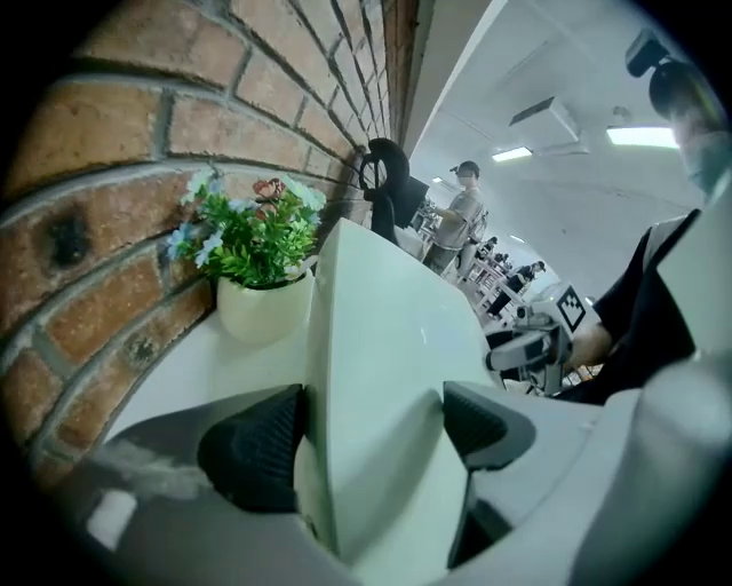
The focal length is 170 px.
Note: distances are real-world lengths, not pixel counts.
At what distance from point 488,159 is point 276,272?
501.7 centimetres

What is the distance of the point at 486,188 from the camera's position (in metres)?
3.625

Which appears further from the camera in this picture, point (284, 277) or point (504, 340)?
point (504, 340)

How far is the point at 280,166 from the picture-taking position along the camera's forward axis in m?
0.195

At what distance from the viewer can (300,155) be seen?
219 mm

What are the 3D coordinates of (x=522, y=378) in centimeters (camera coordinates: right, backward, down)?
(24.8, -21.4, 13.4)

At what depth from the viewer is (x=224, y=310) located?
15.7 cm

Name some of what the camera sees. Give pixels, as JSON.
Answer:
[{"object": "slab", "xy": [389, 342]}]

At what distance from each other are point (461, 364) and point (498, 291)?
4.335m

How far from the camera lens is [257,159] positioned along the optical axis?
14.9 cm

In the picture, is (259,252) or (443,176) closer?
(259,252)

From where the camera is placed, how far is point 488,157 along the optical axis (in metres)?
2.798

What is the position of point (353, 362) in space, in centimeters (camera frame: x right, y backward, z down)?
(-0.8, -7.7, 3.0)

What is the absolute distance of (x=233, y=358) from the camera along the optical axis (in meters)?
0.156

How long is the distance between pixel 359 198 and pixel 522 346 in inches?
37.48

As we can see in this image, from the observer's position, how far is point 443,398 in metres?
0.095

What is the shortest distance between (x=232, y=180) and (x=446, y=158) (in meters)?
5.125

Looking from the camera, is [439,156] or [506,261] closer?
[439,156]
